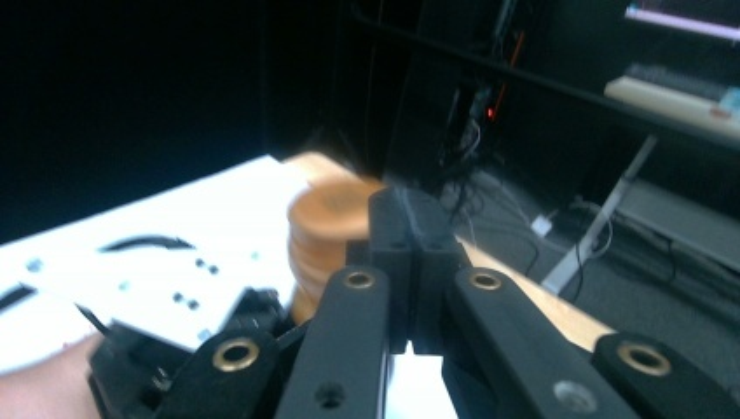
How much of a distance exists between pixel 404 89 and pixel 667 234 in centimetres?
112.5

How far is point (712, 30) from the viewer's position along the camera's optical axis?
1.187m

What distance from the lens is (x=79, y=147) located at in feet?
2.928

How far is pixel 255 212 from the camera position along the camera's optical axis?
499 mm

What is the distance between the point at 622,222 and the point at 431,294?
219.0 cm

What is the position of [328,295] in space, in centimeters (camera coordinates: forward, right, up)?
(6.6, -0.6, -1.5)

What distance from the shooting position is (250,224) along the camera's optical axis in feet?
1.567

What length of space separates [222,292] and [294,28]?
1227 millimetres

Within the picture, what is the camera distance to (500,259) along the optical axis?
1.532 m

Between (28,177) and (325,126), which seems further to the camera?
(325,126)

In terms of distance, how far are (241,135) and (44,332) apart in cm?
98.7

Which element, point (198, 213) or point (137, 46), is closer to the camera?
point (198, 213)

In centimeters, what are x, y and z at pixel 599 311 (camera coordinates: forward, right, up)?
(137.2, 85.9, -37.4)

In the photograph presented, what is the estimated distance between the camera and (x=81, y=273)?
0.123 meters

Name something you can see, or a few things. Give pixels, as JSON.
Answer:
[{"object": "cap", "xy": [327, 227]}]

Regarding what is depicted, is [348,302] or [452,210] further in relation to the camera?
[452,210]

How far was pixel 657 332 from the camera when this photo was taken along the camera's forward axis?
4.355 ft

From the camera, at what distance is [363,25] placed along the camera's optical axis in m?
1.206
